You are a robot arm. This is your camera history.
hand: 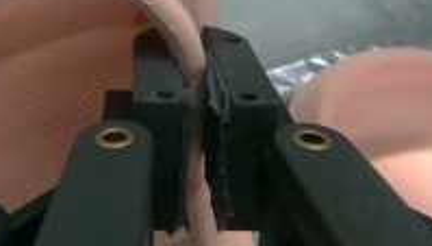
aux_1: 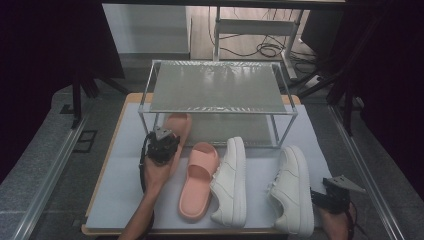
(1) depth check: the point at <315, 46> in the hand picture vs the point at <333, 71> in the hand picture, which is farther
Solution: point at <315, 46> in the hand picture
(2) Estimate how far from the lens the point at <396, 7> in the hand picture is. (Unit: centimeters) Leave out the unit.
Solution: 24.6
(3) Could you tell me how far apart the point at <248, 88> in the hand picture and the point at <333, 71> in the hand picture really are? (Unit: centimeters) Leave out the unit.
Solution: 9.1
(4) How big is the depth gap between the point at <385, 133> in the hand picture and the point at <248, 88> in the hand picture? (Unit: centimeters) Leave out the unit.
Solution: 9.0
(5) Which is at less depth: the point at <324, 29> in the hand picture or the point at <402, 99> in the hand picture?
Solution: point at <402, 99> in the hand picture
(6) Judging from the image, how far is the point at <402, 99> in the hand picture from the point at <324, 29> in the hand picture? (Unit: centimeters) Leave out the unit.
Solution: 6.5
